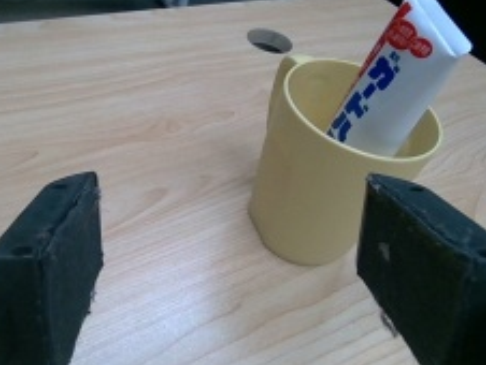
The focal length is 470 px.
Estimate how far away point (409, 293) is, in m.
0.08
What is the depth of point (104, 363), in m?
0.23
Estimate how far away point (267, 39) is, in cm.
49.4
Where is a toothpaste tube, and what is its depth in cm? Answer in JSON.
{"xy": [401, 71], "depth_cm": 20.6}
